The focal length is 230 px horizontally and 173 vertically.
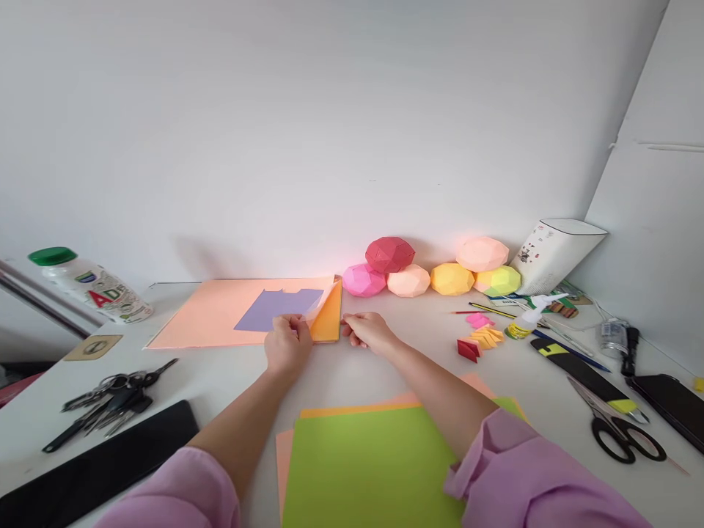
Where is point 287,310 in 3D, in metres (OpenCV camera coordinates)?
(-0.132, 0.128, 0.493)

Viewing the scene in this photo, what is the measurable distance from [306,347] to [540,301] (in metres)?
0.376

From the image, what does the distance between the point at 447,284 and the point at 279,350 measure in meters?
0.350

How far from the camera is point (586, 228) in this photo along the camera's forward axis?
401mm

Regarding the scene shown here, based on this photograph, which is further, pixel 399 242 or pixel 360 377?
pixel 399 242

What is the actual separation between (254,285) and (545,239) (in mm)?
615

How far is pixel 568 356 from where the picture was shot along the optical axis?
36.2cm

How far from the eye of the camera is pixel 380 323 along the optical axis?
37.3 cm

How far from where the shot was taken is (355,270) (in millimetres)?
475

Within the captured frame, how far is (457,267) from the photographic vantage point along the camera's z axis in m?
0.482

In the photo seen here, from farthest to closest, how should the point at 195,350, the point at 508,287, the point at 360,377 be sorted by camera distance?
the point at 508,287, the point at 195,350, the point at 360,377

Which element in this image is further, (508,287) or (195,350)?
(508,287)

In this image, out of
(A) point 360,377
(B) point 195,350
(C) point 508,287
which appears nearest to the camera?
(A) point 360,377

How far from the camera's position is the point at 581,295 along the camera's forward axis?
503 mm

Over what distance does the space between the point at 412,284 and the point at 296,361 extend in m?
0.271

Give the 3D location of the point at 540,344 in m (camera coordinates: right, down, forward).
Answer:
(0.329, 0.186, 0.386)

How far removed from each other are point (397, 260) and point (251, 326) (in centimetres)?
31.8

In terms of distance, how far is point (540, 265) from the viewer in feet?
1.467

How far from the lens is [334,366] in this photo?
0.364 m

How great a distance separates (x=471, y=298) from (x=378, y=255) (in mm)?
264

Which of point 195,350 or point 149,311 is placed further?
point 149,311

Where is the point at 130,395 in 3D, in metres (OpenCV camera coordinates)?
(-0.298, 0.235, 0.331)

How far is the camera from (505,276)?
0.458 metres
